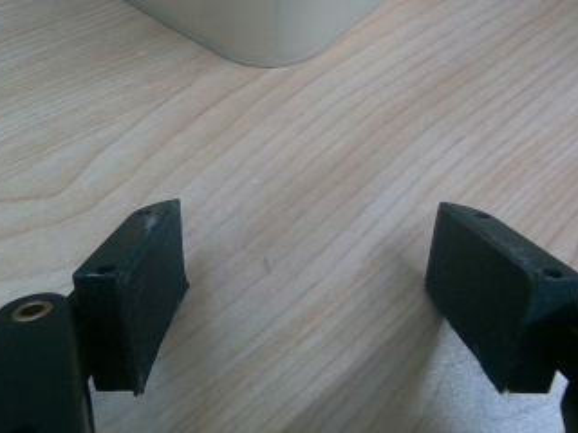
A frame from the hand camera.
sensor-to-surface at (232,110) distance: 13.2 centimeters
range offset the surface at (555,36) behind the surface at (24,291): 5.5 centimeters
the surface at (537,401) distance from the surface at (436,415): 2.1 centimeters
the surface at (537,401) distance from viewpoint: 8.8 centimeters
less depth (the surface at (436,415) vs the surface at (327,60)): The surface at (436,415)
